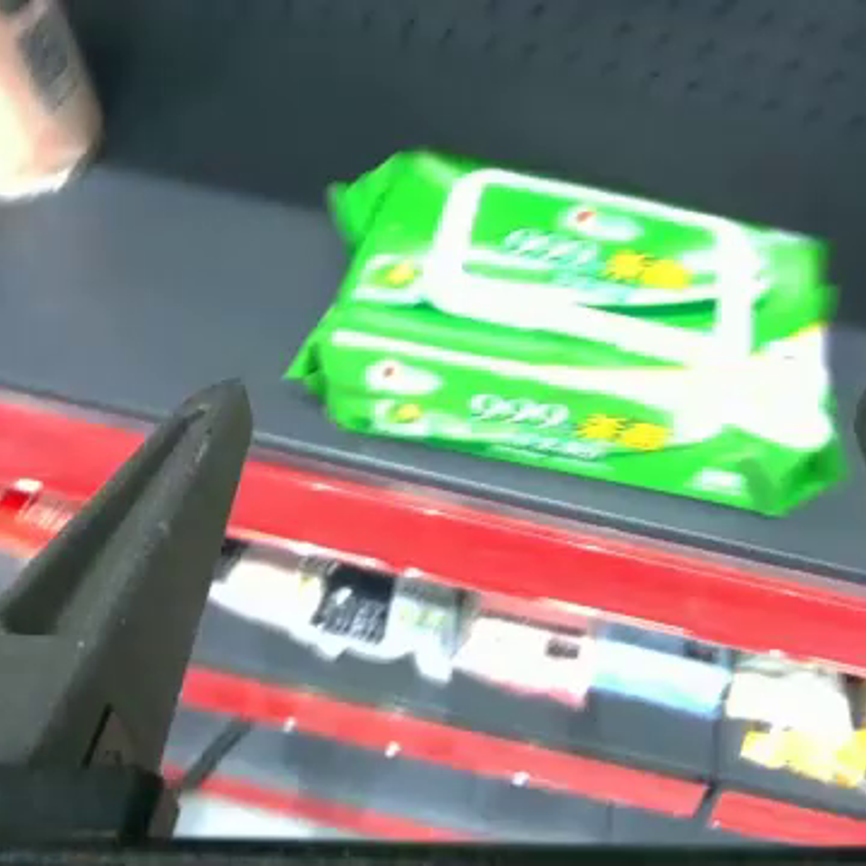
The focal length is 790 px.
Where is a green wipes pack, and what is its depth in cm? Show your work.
Position in the image: (576, 325)
Edges: (341, 282), (827, 380)
Apparent span = √((827 − 341)² + (380 − 282)²) = 496 px
Physical span ≈ 17.5 cm
Depth = focal length × physical span / apparent span = 790 × 17.5 / 496 = 27.9 cm
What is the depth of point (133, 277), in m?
0.35
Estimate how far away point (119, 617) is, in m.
0.08
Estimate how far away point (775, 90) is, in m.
0.46
